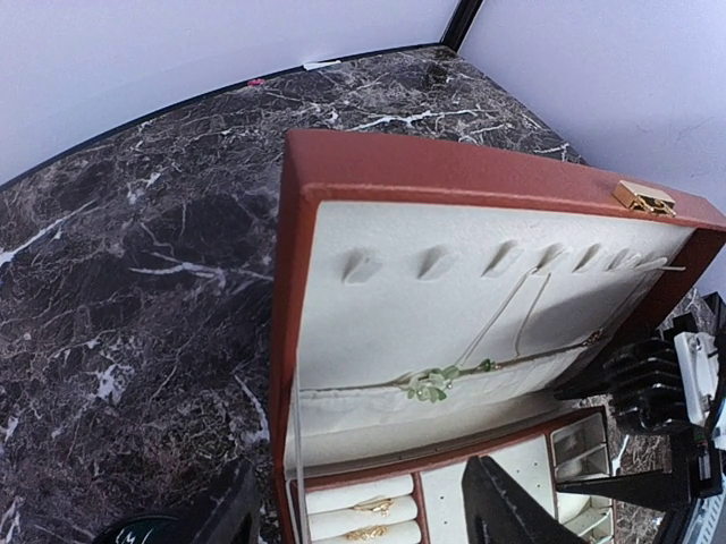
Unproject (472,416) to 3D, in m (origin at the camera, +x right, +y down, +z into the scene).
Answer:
(0.073, 0.087, 0.219)

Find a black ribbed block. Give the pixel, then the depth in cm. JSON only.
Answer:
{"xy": [647, 385], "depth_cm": 10.7}

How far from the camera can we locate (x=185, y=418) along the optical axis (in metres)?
0.237

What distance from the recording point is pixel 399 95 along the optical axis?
0.494 meters

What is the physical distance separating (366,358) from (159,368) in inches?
6.81

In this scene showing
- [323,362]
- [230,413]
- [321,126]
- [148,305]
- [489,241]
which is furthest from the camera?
[321,126]

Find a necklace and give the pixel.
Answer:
(432,383)

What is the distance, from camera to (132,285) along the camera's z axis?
0.897ft

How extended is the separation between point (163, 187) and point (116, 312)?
0.420ft

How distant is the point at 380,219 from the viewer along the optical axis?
0.105 meters

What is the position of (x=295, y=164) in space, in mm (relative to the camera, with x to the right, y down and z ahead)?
(-12, -22, 77)

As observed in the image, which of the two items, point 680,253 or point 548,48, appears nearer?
point 680,253

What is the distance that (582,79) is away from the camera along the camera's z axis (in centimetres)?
55.0

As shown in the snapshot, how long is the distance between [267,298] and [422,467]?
17.5 cm

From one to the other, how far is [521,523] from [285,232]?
0.081 m

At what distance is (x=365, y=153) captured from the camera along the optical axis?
0.278 feet

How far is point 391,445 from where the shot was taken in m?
0.204

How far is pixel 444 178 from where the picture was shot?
0.084 metres

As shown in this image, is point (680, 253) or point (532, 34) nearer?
point (680, 253)
